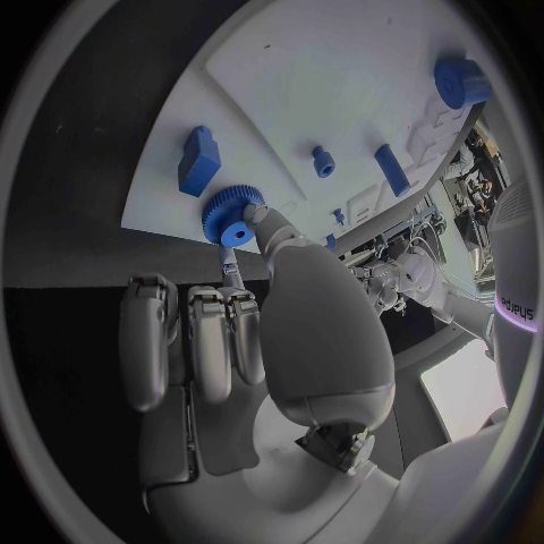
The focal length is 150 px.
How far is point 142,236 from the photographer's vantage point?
0.374 ft

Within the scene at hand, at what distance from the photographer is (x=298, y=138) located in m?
0.075

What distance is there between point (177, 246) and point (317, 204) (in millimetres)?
172

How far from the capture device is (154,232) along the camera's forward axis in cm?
11.3

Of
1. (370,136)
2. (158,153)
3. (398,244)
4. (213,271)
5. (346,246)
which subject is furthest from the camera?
(398,244)

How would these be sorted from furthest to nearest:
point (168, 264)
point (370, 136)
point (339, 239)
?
1. point (339, 239)
2. point (168, 264)
3. point (370, 136)

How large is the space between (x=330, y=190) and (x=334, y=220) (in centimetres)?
12.0

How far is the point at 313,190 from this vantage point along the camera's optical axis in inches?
5.16

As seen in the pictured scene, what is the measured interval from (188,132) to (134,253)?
0.418 ft

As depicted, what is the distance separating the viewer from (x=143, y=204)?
84 millimetres

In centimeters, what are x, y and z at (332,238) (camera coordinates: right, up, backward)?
(13.8, 5.6, -30.7)

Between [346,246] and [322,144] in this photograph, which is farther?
[346,246]

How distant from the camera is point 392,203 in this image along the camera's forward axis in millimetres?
264

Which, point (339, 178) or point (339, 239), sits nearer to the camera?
point (339, 178)

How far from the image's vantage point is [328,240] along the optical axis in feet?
1.028

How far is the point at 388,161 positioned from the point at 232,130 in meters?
0.122

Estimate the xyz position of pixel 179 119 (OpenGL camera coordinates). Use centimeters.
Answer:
(-4.4, 6.0, -5.3)

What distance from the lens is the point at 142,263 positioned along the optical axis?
14.6cm

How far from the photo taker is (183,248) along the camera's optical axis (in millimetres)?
162

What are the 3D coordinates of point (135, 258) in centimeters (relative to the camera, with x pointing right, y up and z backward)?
(-15.0, 1.1, -13.4)

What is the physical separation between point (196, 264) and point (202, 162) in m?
0.176

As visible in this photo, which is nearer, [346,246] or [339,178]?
[339,178]
